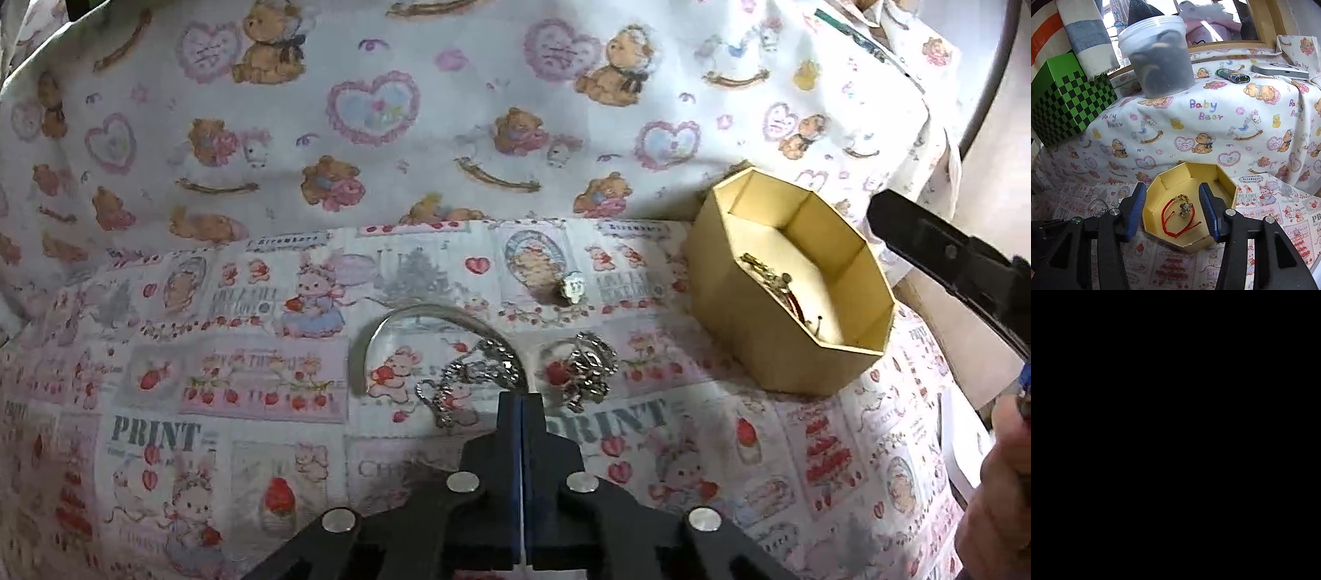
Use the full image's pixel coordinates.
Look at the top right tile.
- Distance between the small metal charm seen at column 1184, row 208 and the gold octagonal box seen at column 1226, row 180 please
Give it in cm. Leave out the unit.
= 7.3
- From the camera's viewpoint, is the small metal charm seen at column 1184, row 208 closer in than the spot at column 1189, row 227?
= no
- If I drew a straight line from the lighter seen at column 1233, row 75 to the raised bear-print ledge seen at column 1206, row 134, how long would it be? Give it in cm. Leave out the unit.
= 8.6
